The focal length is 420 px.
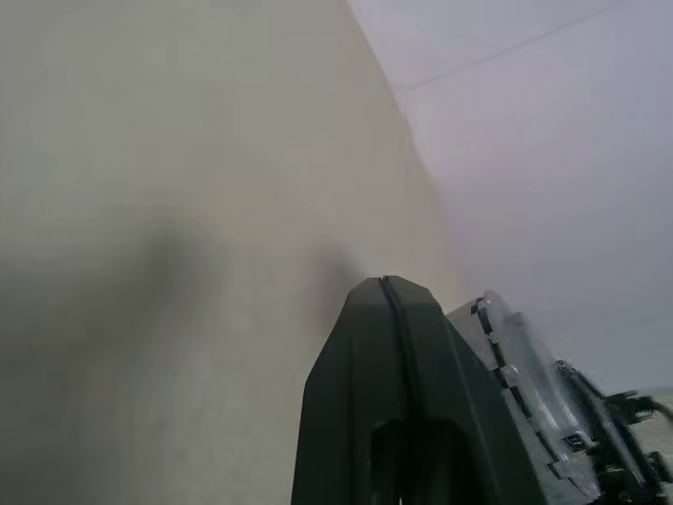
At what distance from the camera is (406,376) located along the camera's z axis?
0.065 meters

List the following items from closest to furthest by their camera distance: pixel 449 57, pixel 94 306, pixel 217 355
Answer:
pixel 94 306
pixel 217 355
pixel 449 57

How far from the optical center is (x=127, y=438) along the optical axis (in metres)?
0.108

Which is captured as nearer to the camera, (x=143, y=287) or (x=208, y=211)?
(x=143, y=287)

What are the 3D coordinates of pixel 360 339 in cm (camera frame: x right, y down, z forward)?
(0.4, 1.4, 6.9)

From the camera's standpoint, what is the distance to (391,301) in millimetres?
79

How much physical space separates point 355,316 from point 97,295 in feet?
0.257

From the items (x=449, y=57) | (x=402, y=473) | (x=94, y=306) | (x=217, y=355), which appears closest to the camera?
(x=402, y=473)

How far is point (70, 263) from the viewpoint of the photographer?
0.108m

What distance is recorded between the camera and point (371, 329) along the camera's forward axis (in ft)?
0.234

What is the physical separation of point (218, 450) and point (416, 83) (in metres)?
0.584

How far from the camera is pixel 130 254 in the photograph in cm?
12.5

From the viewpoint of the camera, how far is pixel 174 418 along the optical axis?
12.2 centimetres

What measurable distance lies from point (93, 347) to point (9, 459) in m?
0.029

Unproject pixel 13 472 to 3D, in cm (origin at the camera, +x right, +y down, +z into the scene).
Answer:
(-6.9, 4.6, 8.6)

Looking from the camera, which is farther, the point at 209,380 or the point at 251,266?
the point at 251,266

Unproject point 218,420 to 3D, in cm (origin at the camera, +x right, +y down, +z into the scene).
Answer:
(-4.0, 5.5, 13.6)

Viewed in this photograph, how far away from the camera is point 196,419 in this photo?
0.128 m

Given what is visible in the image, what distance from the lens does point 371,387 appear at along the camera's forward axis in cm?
6.2

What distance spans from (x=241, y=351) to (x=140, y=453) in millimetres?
52

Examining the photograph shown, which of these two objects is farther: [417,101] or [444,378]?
[417,101]

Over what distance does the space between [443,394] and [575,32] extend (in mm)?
644
